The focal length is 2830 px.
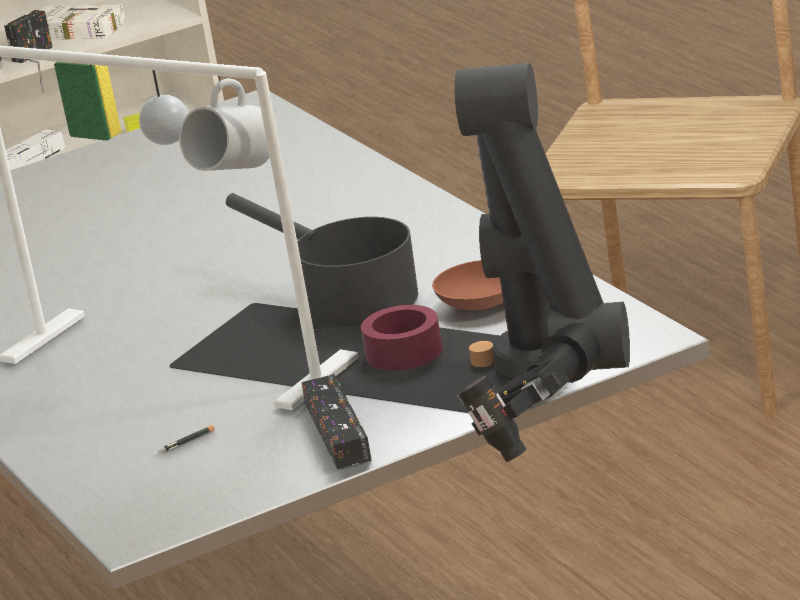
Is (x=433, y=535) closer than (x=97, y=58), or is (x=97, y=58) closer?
(x=97, y=58)

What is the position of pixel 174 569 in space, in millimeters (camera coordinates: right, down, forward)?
(-395, 472, 4957)

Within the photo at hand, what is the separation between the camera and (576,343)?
356.4cm

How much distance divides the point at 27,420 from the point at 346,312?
47.4cm

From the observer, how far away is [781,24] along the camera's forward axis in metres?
5.204

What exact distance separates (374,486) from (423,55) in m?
3.661

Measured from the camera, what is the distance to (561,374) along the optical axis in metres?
3.496

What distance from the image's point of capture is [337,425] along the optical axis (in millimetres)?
3656

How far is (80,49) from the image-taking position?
5.448 m

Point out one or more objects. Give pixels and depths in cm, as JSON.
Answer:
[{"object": "pot", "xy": [348, 264], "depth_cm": 414.3}, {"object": "cylinder", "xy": [481, 354], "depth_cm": 381.7}]

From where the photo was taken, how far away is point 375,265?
3.974m

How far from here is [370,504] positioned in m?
5.062

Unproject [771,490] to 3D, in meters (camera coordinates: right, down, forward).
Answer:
(0.642, 0.329, 4.886)

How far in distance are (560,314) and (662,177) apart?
57.30 inches

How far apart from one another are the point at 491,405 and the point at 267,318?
73.3 cm

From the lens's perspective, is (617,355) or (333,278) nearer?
(617,355)

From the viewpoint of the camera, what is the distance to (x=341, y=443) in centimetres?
361.0

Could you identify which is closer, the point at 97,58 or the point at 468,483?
the point at 97,58
